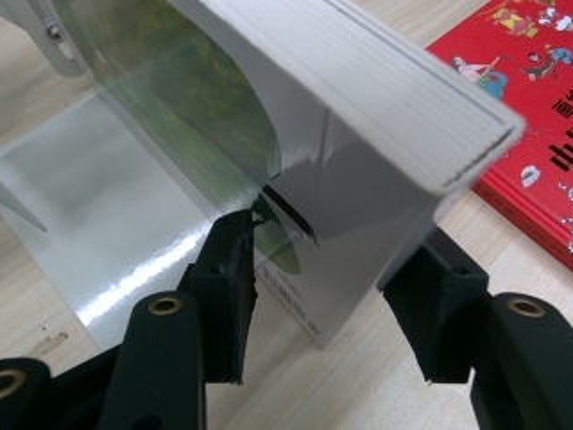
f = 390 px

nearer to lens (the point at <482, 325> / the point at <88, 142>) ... point at <482, 325>
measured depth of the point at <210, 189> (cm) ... 14.1
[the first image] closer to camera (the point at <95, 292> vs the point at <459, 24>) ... point at <95, 292>
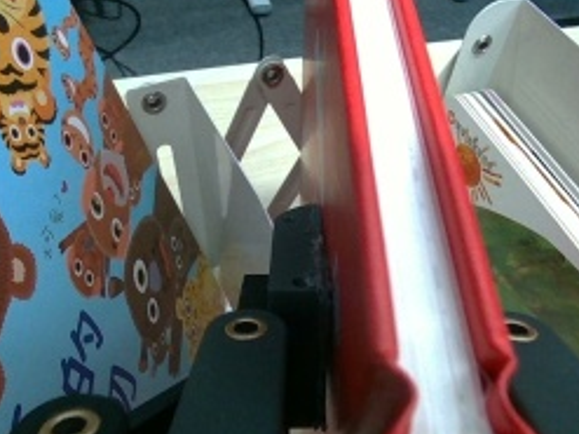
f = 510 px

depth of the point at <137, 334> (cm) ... 17.6
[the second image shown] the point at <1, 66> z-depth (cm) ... 11.9
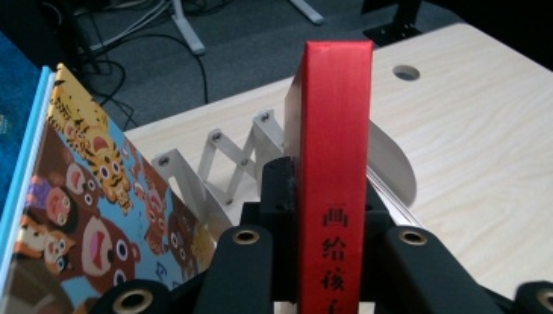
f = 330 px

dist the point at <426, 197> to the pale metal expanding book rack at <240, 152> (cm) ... 26.3
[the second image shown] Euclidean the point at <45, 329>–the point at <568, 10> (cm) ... 212.8
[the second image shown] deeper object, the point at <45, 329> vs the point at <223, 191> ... point at <223, 191>
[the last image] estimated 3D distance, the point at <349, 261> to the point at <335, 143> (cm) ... 2.5
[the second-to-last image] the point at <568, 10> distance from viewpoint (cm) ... 179.4
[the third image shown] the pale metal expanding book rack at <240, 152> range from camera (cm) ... 33.2
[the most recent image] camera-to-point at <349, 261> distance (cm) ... 6.7
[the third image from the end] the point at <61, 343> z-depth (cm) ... 15.8
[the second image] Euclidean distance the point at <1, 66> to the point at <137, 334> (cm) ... 9.5
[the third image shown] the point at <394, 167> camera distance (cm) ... 27.4
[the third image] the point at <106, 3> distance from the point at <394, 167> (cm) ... 232.4
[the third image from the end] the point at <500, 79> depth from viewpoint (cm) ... 20.1
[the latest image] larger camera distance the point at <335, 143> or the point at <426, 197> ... point at <426, 197>
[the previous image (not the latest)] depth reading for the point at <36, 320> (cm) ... 12.1
